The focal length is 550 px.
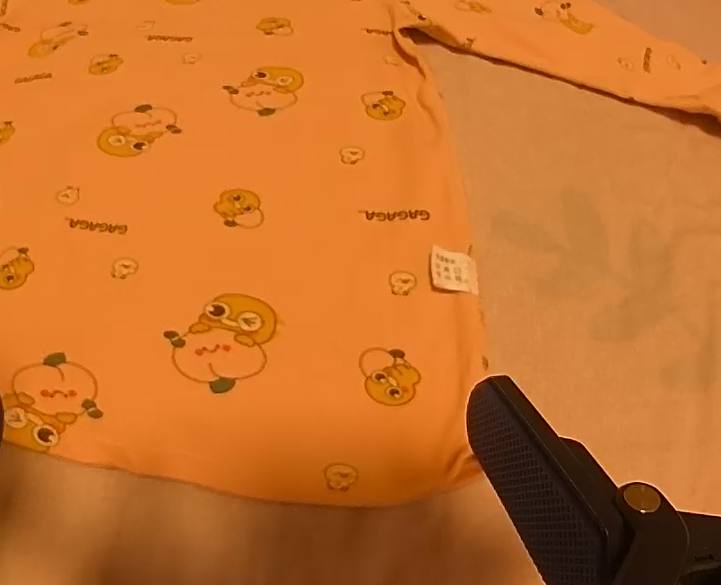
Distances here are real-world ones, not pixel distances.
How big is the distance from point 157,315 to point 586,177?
0.251 meters

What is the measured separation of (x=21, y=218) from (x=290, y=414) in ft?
0.585

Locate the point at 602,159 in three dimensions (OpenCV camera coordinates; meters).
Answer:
(0.155, -0.076, 0.316)

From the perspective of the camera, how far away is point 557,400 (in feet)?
0.789

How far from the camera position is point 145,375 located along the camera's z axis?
22.3 cm

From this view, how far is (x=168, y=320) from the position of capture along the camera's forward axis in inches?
9.34

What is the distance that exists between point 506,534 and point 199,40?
0.346m

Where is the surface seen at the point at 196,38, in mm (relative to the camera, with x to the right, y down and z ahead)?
(-108, -175, 338)

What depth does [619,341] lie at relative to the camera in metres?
0.258

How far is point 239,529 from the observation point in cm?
20.0

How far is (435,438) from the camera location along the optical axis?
0.736 feet

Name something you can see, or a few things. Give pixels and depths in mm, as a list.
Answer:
- small white label [453, 269]: 263 mm

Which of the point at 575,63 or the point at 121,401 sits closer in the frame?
the point at 121,401

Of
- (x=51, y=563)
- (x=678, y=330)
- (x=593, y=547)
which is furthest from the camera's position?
(x=678, y=330)

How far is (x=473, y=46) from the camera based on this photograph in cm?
35.2

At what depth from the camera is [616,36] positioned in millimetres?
378

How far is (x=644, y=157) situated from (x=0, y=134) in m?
0.418
